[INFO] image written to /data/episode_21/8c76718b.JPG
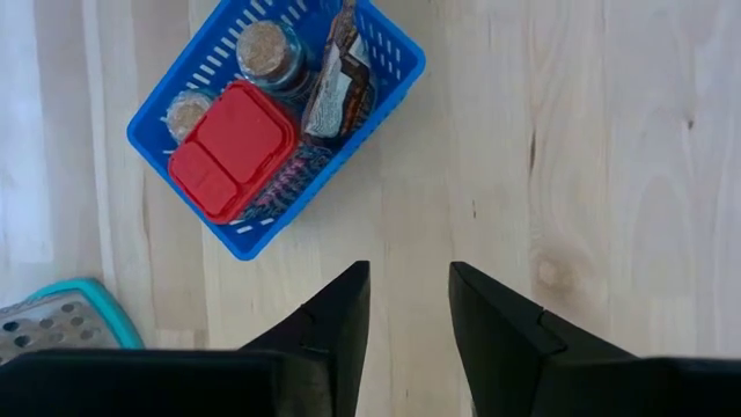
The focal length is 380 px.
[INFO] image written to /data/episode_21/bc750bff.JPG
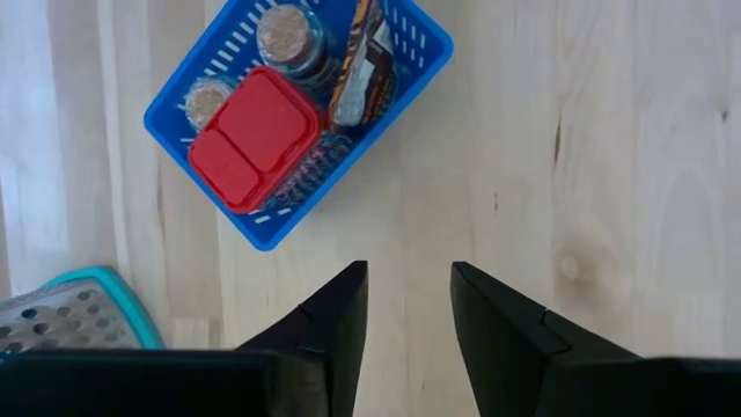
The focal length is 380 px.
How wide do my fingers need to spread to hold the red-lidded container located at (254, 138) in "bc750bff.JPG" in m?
0.065
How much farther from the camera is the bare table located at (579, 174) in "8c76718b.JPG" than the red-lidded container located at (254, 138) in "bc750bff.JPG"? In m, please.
0.054
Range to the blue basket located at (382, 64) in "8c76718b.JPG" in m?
0.232
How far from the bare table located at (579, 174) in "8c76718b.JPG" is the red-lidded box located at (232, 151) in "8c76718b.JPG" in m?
0.204
